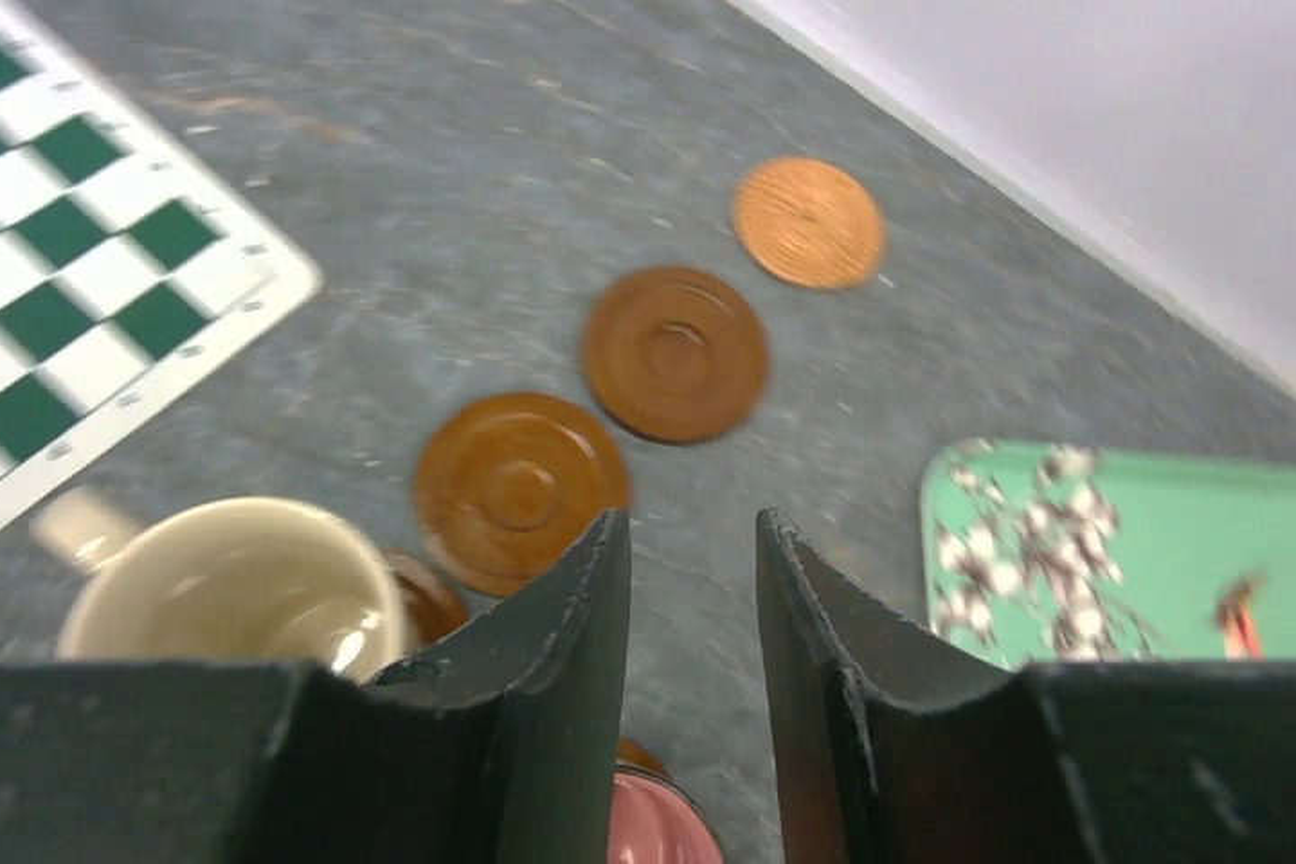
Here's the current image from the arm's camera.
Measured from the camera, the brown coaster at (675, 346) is 45.1 cm away.
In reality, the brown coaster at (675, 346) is 10.6 cm wide.
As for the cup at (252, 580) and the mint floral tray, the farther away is the mint floral tray.
